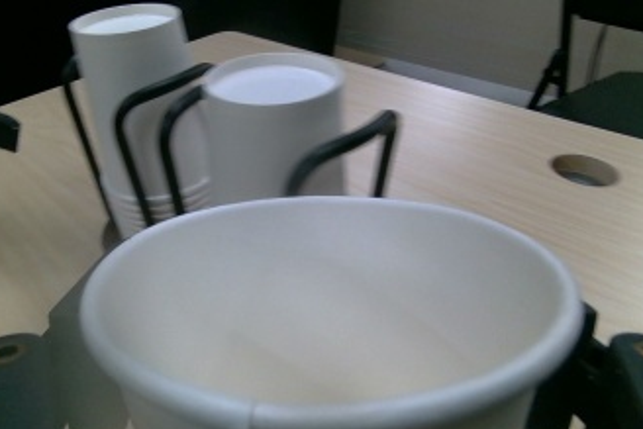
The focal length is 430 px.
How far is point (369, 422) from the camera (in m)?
0.045
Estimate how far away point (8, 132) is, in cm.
28.4
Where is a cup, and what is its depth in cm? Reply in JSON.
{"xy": [326, 332], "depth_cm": 10.0}
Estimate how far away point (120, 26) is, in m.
0.207
